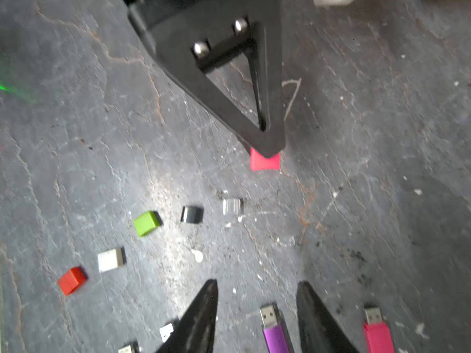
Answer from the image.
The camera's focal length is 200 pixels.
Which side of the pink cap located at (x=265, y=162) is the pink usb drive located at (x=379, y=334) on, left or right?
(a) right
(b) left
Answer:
(a) right
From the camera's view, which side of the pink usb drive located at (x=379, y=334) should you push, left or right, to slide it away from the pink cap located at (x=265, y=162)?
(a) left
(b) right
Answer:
(a) left
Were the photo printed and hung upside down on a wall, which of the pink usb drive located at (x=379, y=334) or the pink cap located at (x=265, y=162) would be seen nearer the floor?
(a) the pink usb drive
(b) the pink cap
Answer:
(b) the pink cap
